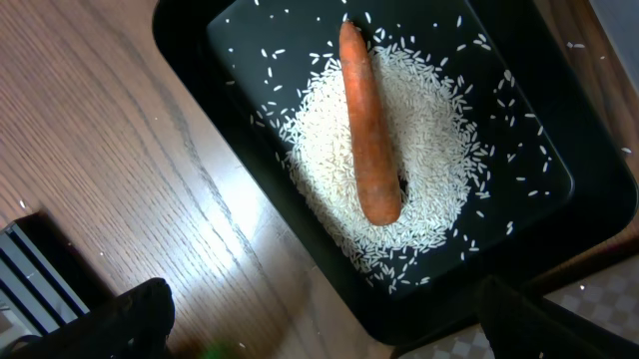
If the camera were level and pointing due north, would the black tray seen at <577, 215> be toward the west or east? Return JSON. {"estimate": "east"}
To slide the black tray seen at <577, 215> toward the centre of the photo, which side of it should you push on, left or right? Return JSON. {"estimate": "right"}
